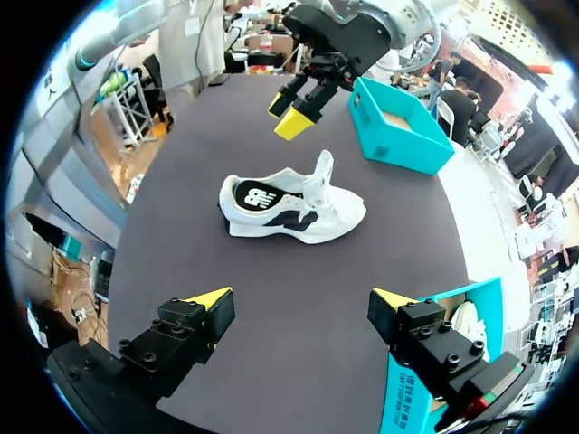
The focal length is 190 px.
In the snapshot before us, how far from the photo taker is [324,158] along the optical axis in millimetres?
277

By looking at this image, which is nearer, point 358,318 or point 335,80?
point 335,80

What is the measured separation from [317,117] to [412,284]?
0.399m

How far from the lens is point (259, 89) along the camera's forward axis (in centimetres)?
64.8

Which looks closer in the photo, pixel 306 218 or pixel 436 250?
pixel 306 218

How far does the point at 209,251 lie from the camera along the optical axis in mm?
345

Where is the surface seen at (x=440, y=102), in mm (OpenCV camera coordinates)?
(1449, -1265, 1311)

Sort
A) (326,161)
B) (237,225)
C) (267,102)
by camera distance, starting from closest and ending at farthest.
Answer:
(326,161) < (237,225) < (267,102)

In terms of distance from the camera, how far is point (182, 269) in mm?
318

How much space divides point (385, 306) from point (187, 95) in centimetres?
114.4

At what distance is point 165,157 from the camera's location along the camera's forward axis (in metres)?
0.430

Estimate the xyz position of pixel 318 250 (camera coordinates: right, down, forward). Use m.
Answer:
(0.033, 0.056, 0.383)

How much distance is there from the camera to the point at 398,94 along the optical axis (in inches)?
23.73

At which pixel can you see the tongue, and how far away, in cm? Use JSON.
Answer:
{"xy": [322, 166], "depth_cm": 27.9}

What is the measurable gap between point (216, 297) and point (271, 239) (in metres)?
0.289

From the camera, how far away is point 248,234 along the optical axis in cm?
36.4

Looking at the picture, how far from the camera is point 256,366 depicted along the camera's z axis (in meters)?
0.264

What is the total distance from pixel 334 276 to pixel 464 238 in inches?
21.70
